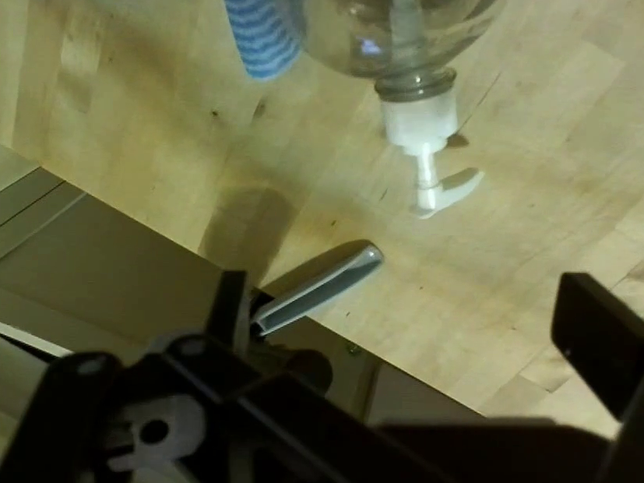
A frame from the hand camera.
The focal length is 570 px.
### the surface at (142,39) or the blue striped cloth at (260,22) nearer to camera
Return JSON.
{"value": "blue striped cloth at (260,22)"}

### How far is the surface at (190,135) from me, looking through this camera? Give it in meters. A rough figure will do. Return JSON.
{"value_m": 0.33}

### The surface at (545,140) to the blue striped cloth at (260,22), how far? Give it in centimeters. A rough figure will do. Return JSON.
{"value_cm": 15}

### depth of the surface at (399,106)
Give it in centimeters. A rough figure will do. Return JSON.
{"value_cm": 23}

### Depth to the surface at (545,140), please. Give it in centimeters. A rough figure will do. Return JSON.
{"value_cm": 28}

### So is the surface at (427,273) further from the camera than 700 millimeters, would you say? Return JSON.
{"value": false}

